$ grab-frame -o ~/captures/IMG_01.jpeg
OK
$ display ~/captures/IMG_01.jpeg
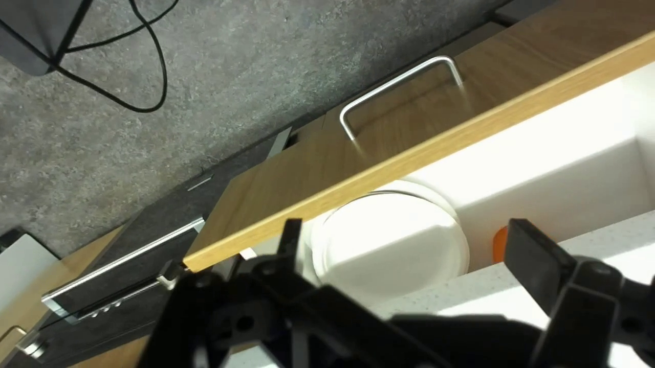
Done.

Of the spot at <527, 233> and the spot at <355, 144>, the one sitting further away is the spot at <355, 144>.
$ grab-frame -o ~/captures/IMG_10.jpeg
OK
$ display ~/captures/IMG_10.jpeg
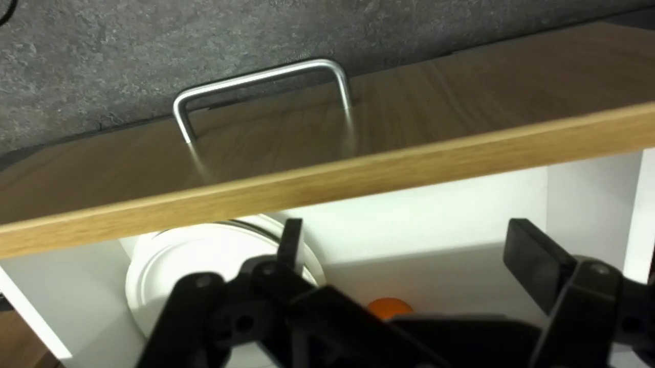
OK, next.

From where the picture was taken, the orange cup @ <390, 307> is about 348 millimetres away.
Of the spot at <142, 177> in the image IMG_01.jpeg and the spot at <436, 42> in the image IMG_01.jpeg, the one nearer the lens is the spot at <436, 42> in the image IMG_01.jpeg.
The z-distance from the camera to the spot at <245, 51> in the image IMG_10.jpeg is 964 millimetres.
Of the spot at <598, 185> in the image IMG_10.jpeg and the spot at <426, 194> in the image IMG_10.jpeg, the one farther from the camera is the spot at <426, 194> in the image IMG_10.jpeg.
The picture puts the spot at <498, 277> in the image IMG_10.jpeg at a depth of 334 millimetres.
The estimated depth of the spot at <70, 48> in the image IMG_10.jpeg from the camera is 977 millimetres.
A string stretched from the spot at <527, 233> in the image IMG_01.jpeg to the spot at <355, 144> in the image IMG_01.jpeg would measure 201 millimetres.
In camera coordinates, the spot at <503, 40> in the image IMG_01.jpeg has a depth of 328 millimetres.
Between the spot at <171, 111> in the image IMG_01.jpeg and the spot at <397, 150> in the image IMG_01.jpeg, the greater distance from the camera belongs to the spot at <171, 111> in the image IMG_01.jpeg.
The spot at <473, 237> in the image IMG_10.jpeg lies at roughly 319 millimetres from the camera.
